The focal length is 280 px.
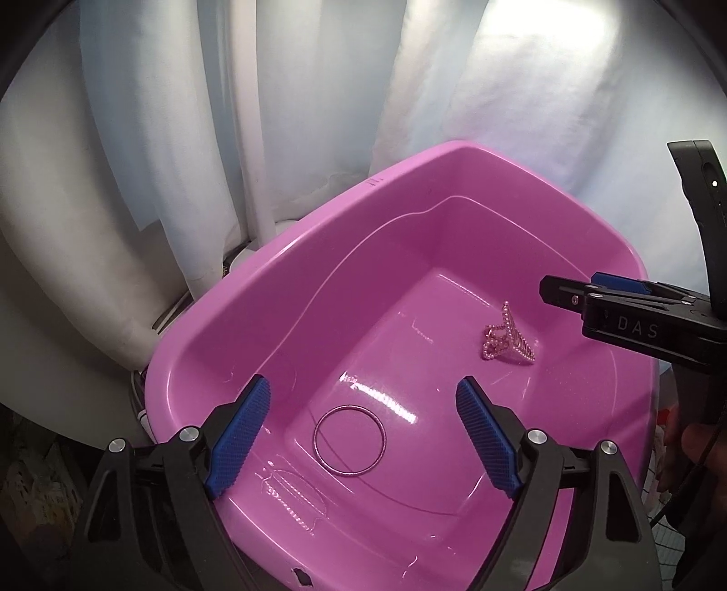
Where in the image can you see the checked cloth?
[676,549]

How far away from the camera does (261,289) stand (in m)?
0.132

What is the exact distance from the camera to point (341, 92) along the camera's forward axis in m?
0.268

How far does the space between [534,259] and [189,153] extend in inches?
14.36

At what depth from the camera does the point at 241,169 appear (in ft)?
0.821

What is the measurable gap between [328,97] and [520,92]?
0.214 metres

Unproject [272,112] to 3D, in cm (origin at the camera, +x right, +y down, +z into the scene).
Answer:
(-8.9, -19.4, 22.1)

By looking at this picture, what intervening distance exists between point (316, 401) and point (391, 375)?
8.4cm

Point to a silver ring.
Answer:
(315, 440)

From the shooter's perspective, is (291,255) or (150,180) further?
(150,180)

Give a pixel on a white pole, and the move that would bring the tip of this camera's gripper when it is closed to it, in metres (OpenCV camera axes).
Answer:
(254,136), offset (-0.107, -0.203, 0.096)

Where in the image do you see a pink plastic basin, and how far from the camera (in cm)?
[318, 227], 14.7 cm

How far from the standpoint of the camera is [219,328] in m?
0.118

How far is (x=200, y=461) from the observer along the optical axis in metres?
0.062

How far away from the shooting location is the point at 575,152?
184mm

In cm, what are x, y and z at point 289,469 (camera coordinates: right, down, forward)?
(-6.8, 15.6, 22.4)

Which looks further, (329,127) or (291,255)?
(329,127)

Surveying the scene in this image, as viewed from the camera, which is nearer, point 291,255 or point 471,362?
point 291,255

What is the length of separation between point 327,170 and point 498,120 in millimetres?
225

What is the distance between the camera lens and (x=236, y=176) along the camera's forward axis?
26.5cm

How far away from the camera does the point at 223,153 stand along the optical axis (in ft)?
0.784
